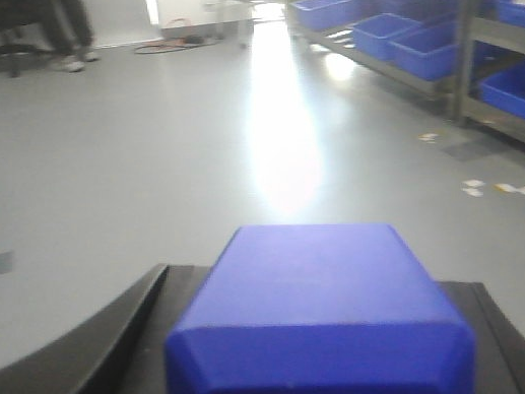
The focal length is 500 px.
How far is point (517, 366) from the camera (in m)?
0.08
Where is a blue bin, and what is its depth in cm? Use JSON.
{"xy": [374, 35], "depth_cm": 313.6}
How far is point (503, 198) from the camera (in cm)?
204.0
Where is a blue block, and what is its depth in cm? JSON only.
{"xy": [317, 337], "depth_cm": 7.1}
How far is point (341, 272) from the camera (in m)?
0.09
